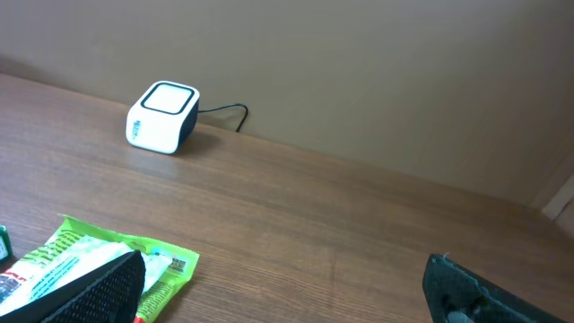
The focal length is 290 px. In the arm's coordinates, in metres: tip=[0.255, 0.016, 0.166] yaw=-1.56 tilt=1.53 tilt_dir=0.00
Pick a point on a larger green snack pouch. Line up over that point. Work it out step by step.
Larger green snack pouch: pixel (63, 260)
Going straight down, the gripper lands: below the image
Gap right in the image ≈ -0.152 m
Gap up in the image ≈ 0.102 m
Image right, in the arm's axes = (cos(yaw), sin(yaw)) = (cos(-1.56), sin(-1.56)) = (0.011, -1.000)
Image up, in the arm's axes = (-sin(yaw), cos(yaw)) = (1.000, 0.011)
Move = gap right × image right + gap up × image up = -0.152 × (0.011, -1.000) + 0.102 × (1.000, 0.011) = (0.100, 0.153) m
New position = tip + move = (0.255, 0.016) + (0.100, 0.153) = (0.355, 0.169) m
Length of the move = √(0.100² + 0.153²) = 0.183 m
Lined up already (within 0.02 m)? 0.183 ≥ 0.02, so no
